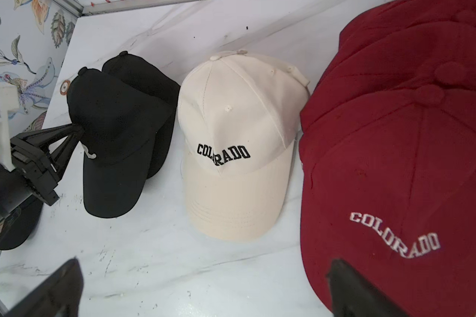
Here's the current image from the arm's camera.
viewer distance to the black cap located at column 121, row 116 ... 38.4 cm
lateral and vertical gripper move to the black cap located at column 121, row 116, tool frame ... Left 13.0 cm, then down 6.3 cm
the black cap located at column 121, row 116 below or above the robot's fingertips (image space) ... Above
